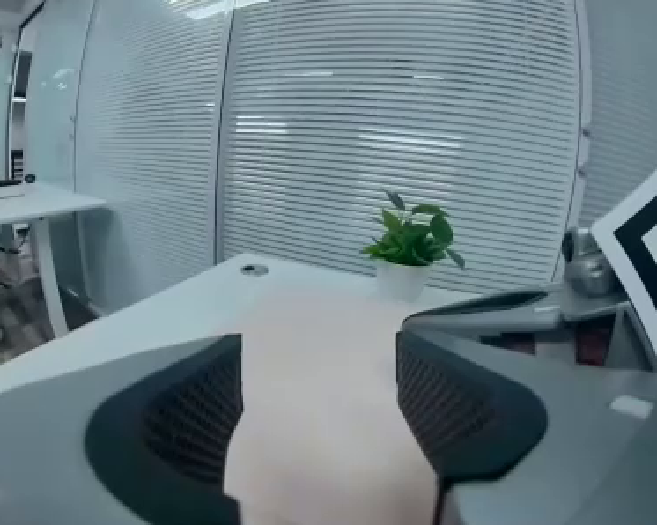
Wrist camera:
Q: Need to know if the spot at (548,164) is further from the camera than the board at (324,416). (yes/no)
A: yes
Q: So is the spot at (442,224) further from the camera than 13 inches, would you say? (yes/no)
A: yes
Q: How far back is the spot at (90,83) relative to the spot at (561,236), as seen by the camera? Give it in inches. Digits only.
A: 10.3
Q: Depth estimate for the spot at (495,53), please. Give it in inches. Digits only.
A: 20.0
